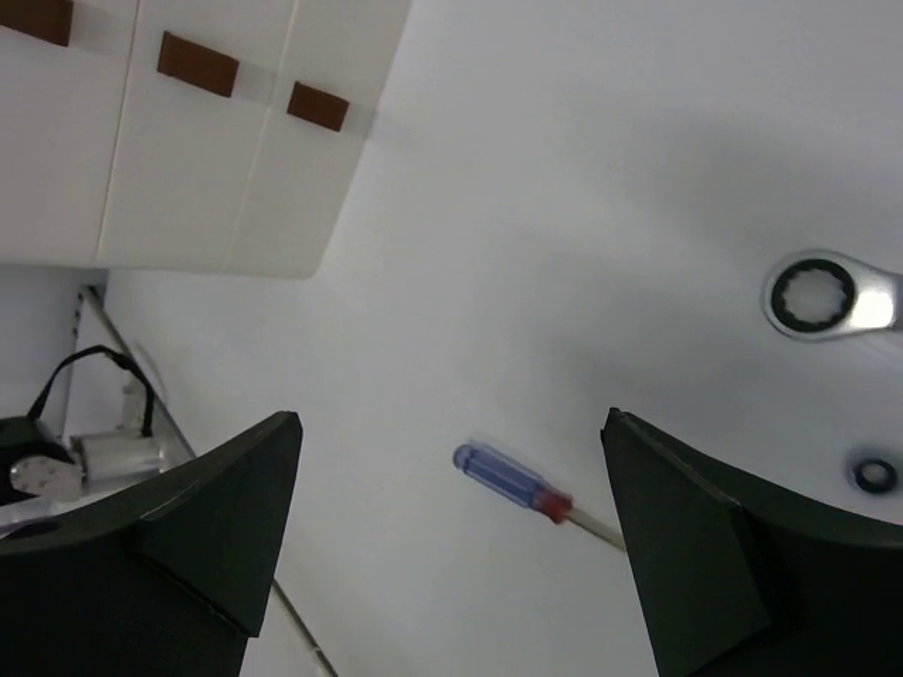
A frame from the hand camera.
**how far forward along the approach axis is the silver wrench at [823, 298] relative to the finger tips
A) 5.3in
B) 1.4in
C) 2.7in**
C)

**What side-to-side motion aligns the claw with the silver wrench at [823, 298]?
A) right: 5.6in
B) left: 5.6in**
A)

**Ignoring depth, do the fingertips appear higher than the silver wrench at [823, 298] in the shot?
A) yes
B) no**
B)

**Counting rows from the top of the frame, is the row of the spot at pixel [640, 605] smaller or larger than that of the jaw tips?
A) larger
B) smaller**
A)

